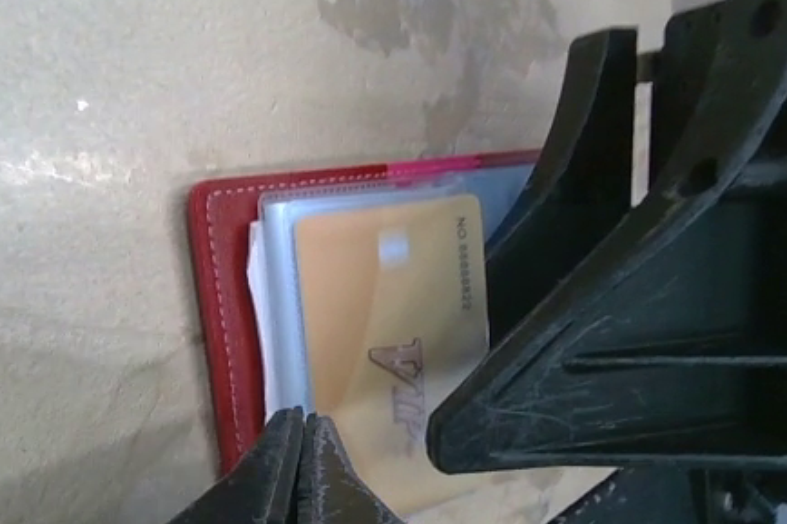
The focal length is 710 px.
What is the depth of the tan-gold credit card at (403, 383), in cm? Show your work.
Physical size: about 8.2 cm
Endpoints: (385, 208), (417, 507)
Apparent size = sqrt((417 - 385)^2 + (507 - 208)^2) = 301 px
Depth = focal length * physical size / apparent size = 710 * 8.2 / 301 = 19.3 cm
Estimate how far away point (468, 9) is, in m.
0.23
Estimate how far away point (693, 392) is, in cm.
15.7
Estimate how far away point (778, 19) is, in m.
0.14
